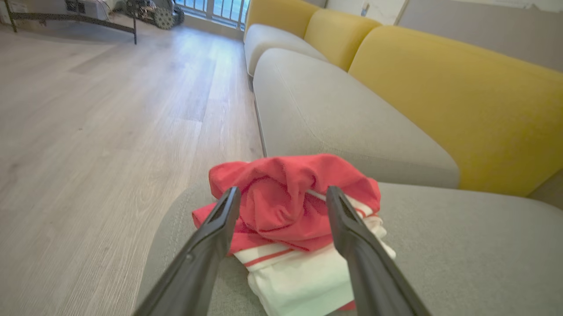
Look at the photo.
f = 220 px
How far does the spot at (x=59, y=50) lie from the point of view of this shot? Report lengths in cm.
About 128.6 cm

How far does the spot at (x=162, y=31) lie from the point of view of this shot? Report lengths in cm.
About 229.4 cm

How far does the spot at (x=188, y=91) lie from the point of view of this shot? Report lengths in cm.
About 132.2 cm

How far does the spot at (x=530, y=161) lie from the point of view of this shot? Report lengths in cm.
About 59.1 cm

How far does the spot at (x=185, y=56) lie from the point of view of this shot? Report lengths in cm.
About 183.6 cm

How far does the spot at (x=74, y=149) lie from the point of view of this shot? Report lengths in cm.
About 72.5 cm

